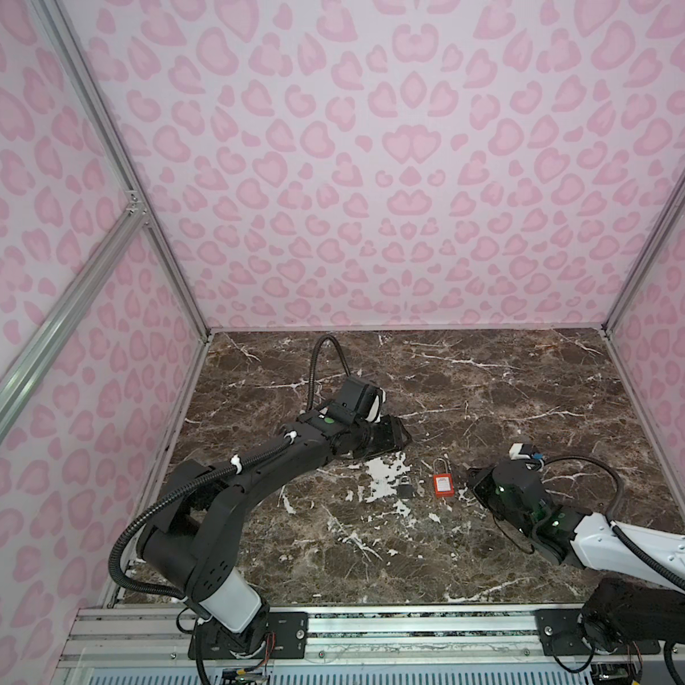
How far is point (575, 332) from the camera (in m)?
1.223
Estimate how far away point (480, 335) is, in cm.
122.1
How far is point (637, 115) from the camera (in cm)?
84.4
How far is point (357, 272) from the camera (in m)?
1.122
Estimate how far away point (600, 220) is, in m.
1.014
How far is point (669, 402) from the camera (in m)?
1.041
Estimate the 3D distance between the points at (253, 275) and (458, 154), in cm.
59.0
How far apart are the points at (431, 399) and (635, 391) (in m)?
0.557
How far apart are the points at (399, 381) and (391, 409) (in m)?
0.087
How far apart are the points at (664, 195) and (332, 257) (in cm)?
78.3
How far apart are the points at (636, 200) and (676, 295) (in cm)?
24.0
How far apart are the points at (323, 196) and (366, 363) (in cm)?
43.1
